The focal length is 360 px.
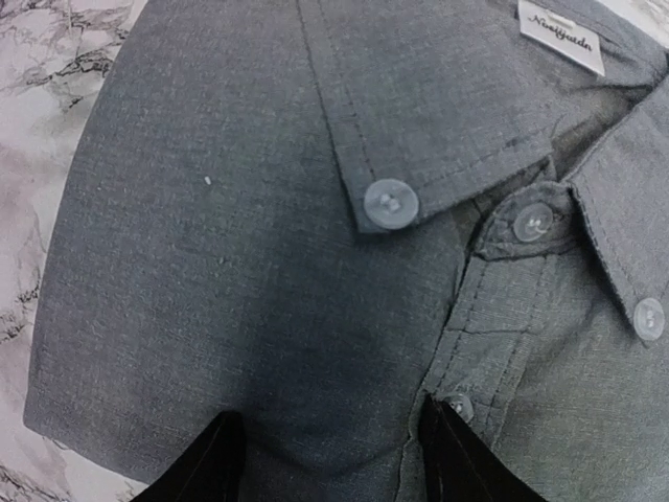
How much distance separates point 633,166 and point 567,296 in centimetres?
4.5

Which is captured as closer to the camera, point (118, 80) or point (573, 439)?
point (573, 439)

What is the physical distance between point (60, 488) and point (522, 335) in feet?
0.625

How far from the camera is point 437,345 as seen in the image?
8.3 cm

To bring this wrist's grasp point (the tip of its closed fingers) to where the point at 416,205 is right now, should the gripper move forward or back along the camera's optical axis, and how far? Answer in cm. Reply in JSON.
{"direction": "back", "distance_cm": 2.0}

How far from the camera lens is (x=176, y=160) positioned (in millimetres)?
88

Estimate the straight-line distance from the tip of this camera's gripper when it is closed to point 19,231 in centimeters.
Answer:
14.8

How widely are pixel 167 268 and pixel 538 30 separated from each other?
12.8 cm

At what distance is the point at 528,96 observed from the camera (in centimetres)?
7.2

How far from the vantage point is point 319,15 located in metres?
0.085

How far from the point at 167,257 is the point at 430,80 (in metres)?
0.078

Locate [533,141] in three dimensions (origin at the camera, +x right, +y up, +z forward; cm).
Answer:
(4.9, 2.5, 7.3)

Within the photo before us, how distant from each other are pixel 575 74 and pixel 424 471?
12.5 cm

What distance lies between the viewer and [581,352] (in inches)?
3.07

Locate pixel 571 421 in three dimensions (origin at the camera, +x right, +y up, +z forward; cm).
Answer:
(6.7, -4.7, 7.4)

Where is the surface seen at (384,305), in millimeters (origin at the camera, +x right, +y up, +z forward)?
(13, -13, 81)

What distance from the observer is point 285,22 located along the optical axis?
0.287ft

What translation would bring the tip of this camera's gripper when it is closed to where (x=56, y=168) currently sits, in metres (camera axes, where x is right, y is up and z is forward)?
(-0.113, 0.085, 0.025)

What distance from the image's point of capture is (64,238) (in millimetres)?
91

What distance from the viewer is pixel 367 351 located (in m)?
0.081

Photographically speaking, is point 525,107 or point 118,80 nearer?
point 525,107

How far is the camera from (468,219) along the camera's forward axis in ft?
0.263

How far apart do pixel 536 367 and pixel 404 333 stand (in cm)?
4.0

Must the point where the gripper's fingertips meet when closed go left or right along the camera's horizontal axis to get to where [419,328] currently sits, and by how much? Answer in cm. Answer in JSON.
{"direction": "right", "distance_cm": 2.1}
